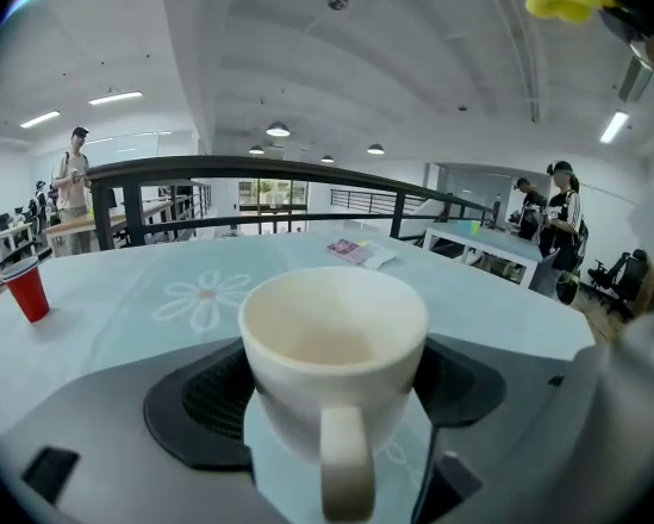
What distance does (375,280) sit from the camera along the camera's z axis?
0.100 meters

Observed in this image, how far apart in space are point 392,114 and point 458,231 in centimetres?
502.4

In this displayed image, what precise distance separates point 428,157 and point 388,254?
5.732 m

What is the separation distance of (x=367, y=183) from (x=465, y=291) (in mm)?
779

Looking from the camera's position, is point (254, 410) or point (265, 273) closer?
point (254, 410)

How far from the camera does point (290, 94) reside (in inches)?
129.90

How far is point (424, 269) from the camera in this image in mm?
381

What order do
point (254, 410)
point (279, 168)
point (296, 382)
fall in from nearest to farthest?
point (296, 382)
point (254, 410)
point (279, 168)

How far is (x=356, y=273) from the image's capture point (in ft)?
0.337

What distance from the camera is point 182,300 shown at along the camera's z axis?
8.45 inches

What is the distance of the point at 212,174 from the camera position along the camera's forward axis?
1.763 feet

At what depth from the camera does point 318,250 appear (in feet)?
1.487

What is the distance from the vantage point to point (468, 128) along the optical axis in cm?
316.9

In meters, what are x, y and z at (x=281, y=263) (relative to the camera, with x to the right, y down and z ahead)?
(-0.093, 0.004, 0.362)

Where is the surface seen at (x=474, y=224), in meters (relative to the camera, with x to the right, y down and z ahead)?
(1.068, -0.263, 1.049)

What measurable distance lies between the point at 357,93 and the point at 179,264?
5.122 meters

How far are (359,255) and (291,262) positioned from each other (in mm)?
152

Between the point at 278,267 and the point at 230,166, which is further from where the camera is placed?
the point at 230,166

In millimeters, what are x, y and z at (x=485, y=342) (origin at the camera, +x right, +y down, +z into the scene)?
(199, 105, 171)

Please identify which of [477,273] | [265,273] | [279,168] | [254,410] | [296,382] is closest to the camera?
[296,382]

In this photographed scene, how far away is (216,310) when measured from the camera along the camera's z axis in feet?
0.688

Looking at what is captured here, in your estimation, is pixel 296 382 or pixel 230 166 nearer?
pixel 296 382

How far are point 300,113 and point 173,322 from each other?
5816 mm
